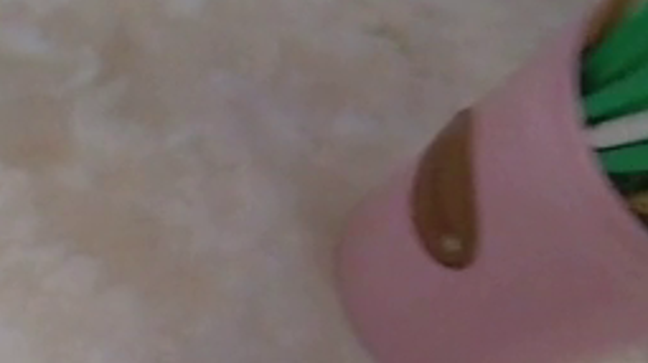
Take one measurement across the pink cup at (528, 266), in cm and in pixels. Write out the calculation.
Real size ~ 9.4 cm
Edge pixels: (437, 138), (594, 359)
Size in pixels = sqrt((594 - 437)**2 + (359 - 138)**2) = 271 px
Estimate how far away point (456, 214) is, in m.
0.33
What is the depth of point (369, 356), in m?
0.41
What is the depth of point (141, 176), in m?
0.40
